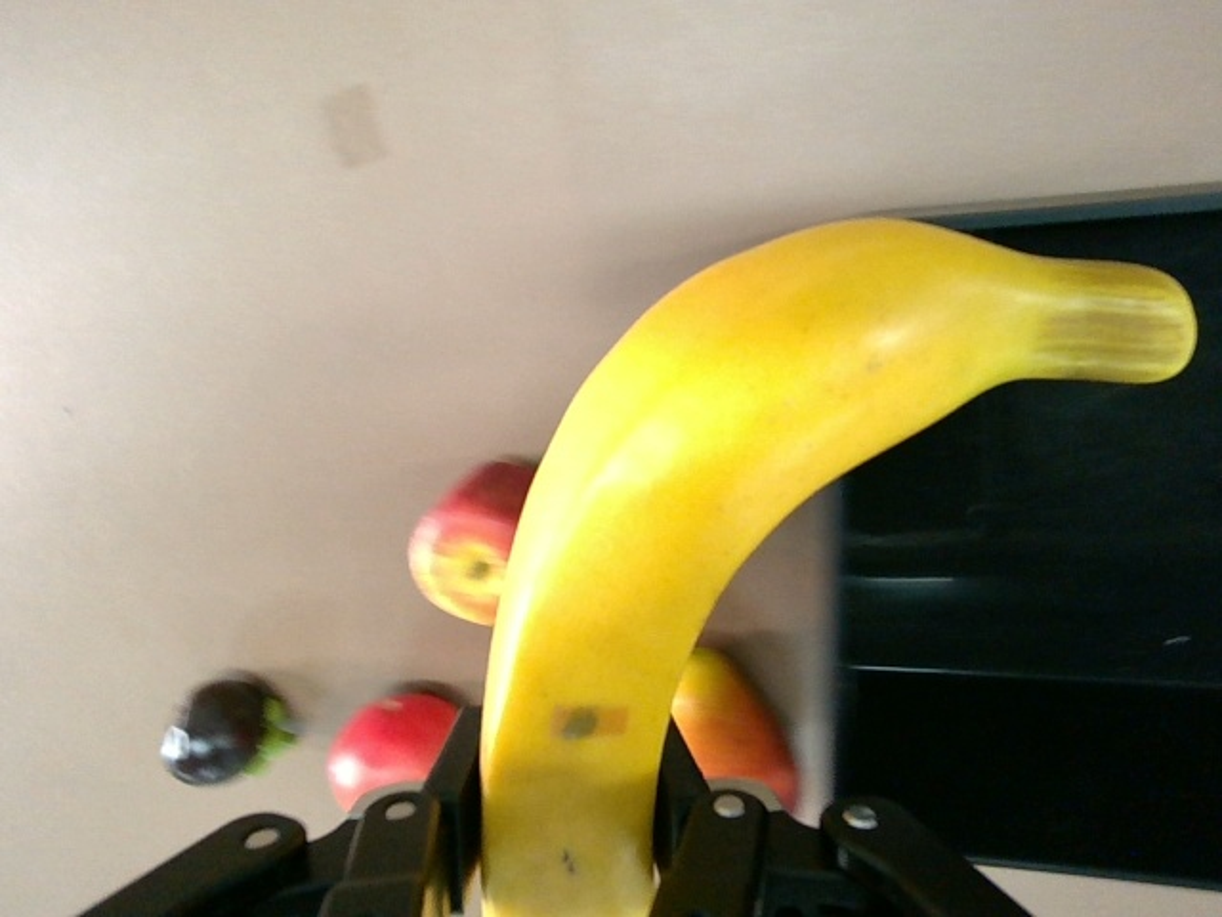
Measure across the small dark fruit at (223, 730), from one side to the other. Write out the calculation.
Real size ≈ 6.4 cm
Edges: (191, 695), (261, 770)
Apparent size = √((261 − 191)² + (770 − 695)²) = 103 px
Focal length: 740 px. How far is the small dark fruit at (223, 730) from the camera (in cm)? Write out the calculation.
Distance = focal length × real size / apparent size = 740 × 6.4 / 103 = 46.0 cm
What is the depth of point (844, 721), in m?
0.339
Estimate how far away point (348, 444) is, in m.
0.382
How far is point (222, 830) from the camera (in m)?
0.111
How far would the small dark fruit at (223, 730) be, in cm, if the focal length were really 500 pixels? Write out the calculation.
Distance = focal length × real size / apparent size = 500 × 6.4 / 103 = 31.1 cm
